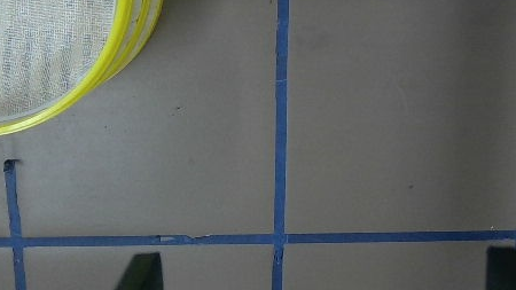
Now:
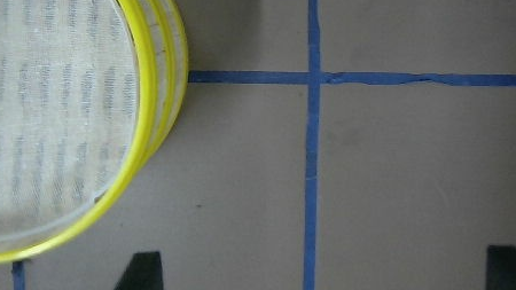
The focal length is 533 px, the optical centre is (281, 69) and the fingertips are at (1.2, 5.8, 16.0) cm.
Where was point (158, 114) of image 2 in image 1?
[137, 5]
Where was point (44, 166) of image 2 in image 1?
[32, 53]
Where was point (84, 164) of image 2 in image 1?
[69, 51]
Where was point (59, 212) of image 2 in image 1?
[47, 97]
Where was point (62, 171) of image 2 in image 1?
[49, 58]
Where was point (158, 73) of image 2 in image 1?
out of view
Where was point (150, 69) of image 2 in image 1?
out of view
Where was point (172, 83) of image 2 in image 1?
out of view
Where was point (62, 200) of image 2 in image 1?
[50, 85]
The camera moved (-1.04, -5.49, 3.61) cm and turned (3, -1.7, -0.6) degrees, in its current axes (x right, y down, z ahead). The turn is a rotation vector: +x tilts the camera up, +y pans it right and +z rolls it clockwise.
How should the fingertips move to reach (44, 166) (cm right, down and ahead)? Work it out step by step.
Match in image 1: (32, 53)
Lens distortion: small
Without the rotation = (32, 53) rotated by (-3, 1.7, 0.6) degrees = (51, 78)
Shift in y = 78 − 166 = -88 px
Pixels from centre = 78 − 69 = 9 px
Depth = (focal length × move down − pixels from centre × move ahead) / shift = (533 × (-5.49) − 9 × 3.61) / (-88) = (-2926.17 − 32.49) / (-88) = -2958.66 / (-88) = 33.6 cm
Right of the camera = (x − centre x) × depth / focal length = (44 − 281) × 33.6 / 533 = -14.9 cm
Down from the camera = (y − centre y) × depth / focal length = (166 − 69) × 33.6 / 533 = 6.1 cm
From the fingertips = (right, down, depth) − fingertips = (-14.9, 6.1, 33.6) − (1.2, 5.8, 16.0) = (-16.1, 0.3, 17.6) cm
Between the fingers? no
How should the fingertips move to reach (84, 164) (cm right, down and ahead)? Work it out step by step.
Match in image 1: (69, 51)
Lens distortion: small
Without the rotation = (69, 51) rotated by (-3, 1.7, 0.6) degrees = (87, 77)
Shift in y = 77 − 164 = -87 px
Pixels from centre = 77 − 69 = 8 px
Depth = (focal length × move down − pixels from centre × move ahead) / shift = (533 × (-5.49) − 8 × 3.61) / (-87) = (-2926.17 − 28.88) / (-87) = -2955.05 / (-87) = 34.0 cm
Right of the camera = (x − centre x) × depth / focal length = (84 − 281) × 34.0 / 533 = -12.6 cm
Down from the camera = (y − centre y) × depth / focal length = (164 − 69) × 34.0 / 533 = 6.1 cm
From the fingertips = (right, down, depth) − fingertips = (-12.6, 6.1, 34.0) − (1.2, 5.8, 16.0) = (-13.8, 0.3, 18.0) cm
Between the fingers? no
